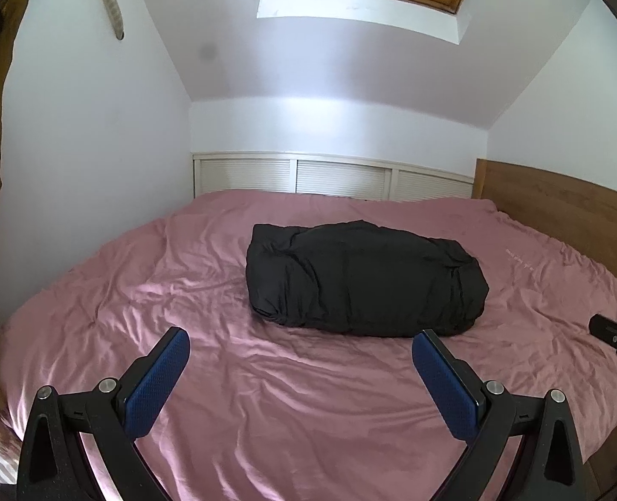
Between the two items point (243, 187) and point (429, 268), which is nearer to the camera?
point (429, 268)

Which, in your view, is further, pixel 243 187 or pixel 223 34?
pixel 243 187

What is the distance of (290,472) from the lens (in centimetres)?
21.6

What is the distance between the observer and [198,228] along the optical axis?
1.044m

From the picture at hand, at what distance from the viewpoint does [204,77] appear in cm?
150.7

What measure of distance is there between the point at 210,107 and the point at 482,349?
88.35 inches

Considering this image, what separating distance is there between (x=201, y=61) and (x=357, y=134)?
128.3cm

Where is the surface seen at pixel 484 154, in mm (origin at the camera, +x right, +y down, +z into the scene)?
(1499, -815, 1766)

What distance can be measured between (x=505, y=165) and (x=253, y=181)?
1963 millimetres

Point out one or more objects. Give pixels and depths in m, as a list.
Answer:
- wide bed (278, 394): 0.331 m

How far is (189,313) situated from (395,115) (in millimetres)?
1966

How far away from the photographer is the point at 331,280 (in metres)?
0.502

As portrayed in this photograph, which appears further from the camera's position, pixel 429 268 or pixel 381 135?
pixel 381 135

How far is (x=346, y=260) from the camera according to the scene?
21.43 inches

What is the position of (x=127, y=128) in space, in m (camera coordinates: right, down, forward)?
(-1.003, -0.694, 1.097)

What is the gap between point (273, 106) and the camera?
179.8 centimetres

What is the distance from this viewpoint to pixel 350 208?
165.8 cm

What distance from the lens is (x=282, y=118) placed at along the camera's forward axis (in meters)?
1.843
